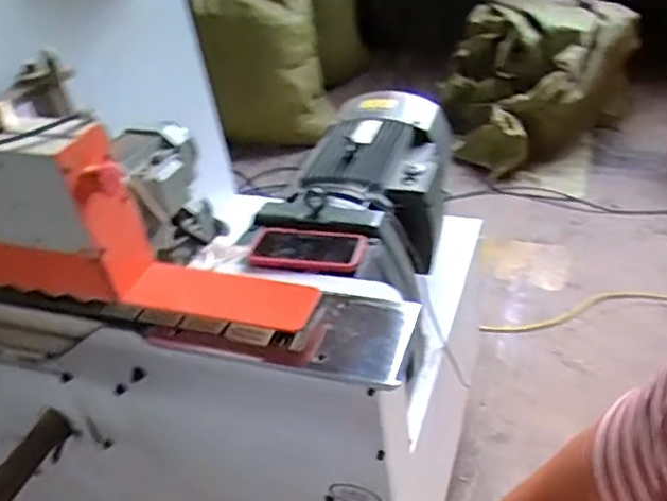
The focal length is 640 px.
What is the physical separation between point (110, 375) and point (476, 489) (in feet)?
3.61

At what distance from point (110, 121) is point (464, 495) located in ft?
4.56

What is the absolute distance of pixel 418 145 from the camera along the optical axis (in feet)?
4.51

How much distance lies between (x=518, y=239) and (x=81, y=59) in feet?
6.00

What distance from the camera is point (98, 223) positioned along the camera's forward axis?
32.44 inches

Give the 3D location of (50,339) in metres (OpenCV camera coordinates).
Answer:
(-0.454, 0.142, 1.038)

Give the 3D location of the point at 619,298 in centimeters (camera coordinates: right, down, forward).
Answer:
(101.8, 17.2, 222.6)

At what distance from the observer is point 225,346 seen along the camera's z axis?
2.796ft

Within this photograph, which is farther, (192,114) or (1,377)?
(192,114)

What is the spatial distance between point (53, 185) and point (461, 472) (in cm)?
142.1

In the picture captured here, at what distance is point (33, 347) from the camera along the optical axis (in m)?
1.07

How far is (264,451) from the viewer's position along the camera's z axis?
3.238ft

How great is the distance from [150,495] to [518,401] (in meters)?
1.23

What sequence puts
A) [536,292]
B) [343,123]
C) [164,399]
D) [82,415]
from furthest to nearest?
[536,292]
[343,123]
[82,415]
[164,399]

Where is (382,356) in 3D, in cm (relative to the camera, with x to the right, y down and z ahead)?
(6.1, 13.1, 78.9)

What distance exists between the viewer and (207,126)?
1.85m

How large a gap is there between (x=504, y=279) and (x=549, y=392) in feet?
1.76

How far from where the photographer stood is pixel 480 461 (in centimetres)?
174.7

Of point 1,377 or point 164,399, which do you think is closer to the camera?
point 164,399

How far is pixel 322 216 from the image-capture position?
109.0 cm

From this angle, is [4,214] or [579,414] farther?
[579,414]

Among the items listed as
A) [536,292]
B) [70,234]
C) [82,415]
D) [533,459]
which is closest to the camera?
[70,234]

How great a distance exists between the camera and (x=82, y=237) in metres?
0.83
